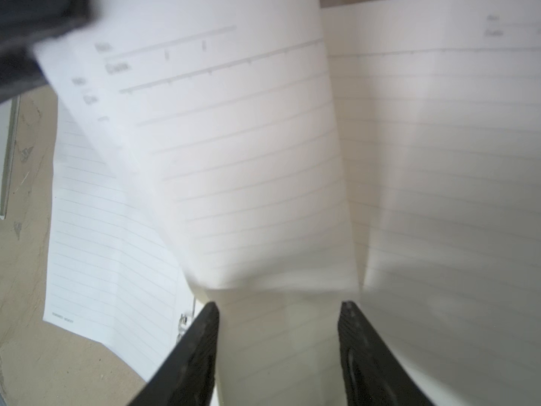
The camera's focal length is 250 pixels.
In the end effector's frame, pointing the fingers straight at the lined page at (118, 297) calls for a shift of 120 mm to the left and 68 mm down.
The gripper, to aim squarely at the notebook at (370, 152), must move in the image up.
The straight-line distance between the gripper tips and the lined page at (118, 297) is 153 mm.
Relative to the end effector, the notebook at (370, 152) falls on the right.
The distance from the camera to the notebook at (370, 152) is 109 mm.
